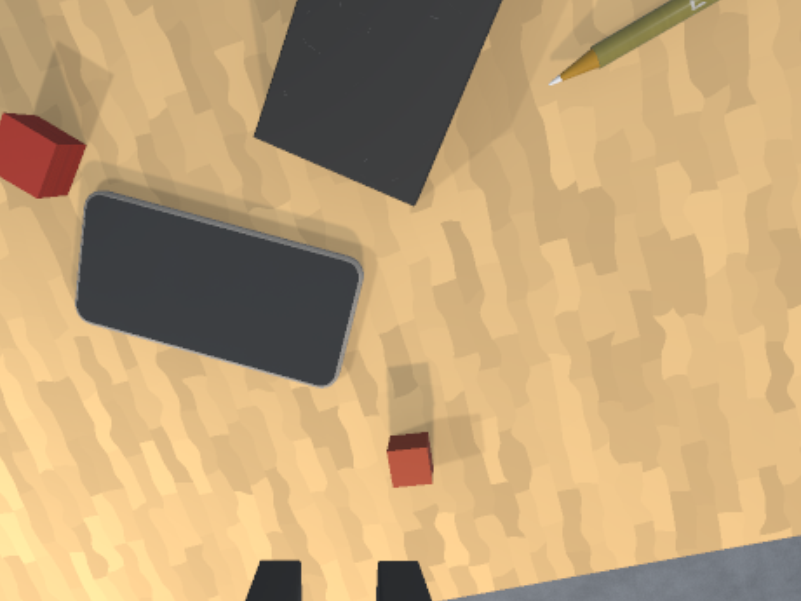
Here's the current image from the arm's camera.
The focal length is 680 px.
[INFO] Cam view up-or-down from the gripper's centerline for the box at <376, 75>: Up.
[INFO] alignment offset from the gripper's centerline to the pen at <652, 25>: 13.9 cm right, then 5.4 cm up.
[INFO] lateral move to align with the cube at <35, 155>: 15.6 cm left.
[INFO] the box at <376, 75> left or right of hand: Right.
